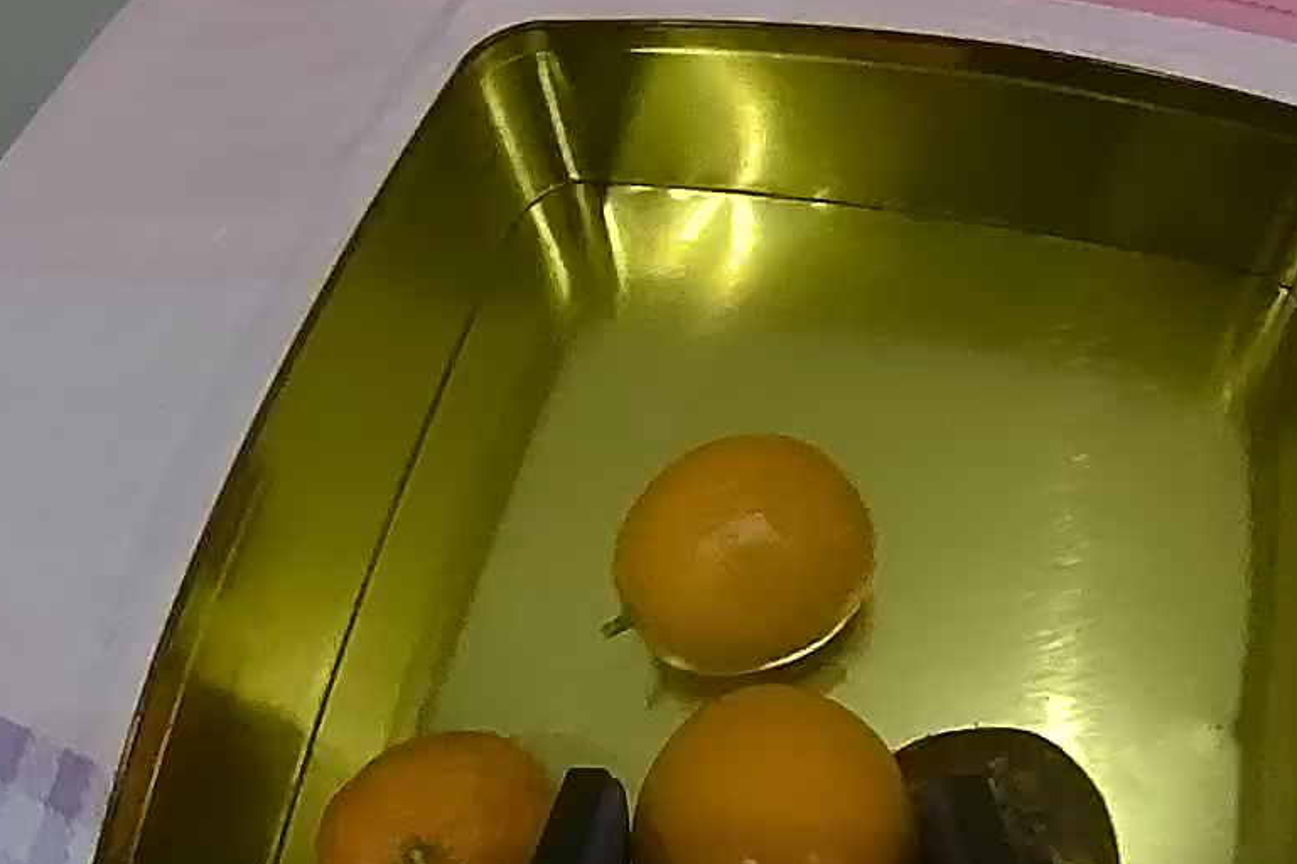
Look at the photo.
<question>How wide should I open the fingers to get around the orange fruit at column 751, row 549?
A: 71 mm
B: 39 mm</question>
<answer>B</answer>
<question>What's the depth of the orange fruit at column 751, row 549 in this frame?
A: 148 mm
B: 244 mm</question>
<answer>A</answer>
